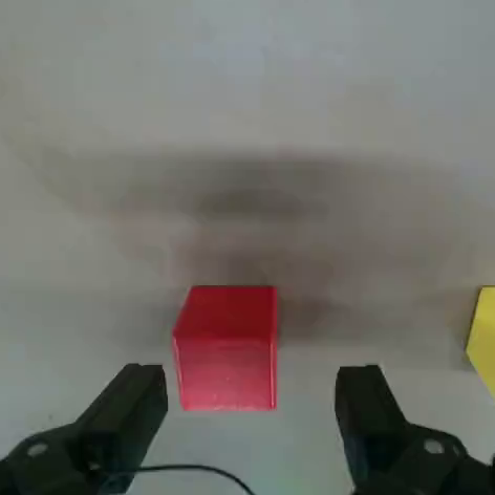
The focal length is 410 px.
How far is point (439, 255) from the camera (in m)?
0.228
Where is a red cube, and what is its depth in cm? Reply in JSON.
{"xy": [227, 346], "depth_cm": 18.3}
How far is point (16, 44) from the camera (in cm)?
18.5
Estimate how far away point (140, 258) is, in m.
0.227
